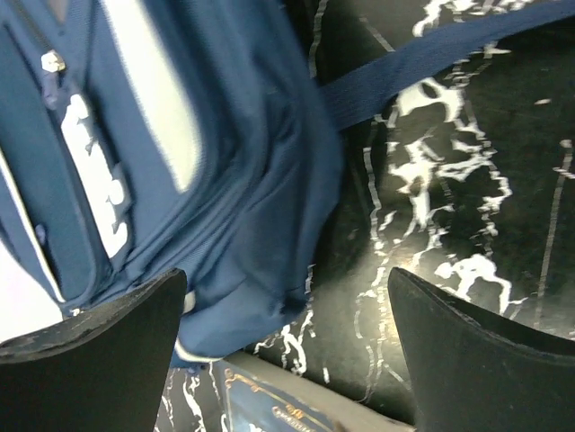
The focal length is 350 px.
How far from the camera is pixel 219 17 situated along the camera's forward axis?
0.426 ft

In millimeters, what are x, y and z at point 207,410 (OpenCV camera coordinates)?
(-78, 177, 324)

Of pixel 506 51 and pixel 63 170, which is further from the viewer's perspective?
pixel 63 170

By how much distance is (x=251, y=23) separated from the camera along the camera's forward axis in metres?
0.128

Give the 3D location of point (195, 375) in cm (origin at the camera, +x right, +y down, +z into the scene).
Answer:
(-8.8, 14.3, 32.2)

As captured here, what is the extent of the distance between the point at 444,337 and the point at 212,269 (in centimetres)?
11.1

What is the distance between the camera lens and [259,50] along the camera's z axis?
130 millimetres

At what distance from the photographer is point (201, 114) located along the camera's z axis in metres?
0.131

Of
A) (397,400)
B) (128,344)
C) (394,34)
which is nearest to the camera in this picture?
(128,344)

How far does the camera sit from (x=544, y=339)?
0.069 m

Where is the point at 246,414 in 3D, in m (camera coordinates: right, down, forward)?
(-0.033, 0.143, 0.257)

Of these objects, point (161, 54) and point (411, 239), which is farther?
point (411, 239)

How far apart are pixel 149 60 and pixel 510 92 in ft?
0.459

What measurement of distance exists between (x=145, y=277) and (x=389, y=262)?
0.474 ft

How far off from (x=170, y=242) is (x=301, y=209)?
0.242 ft

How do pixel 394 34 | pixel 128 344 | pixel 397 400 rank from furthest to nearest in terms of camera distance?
1. pixel 397 400
2. pixel 394 34
3. pixel 128 344

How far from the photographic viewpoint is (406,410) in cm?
19.1

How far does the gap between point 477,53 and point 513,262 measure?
0.085 metres

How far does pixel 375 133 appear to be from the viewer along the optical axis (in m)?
0.169

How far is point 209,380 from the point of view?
1.012ft

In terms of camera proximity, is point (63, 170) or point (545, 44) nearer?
point (545, 44)

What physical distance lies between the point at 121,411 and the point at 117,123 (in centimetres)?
14.2

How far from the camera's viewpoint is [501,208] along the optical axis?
14.3cm
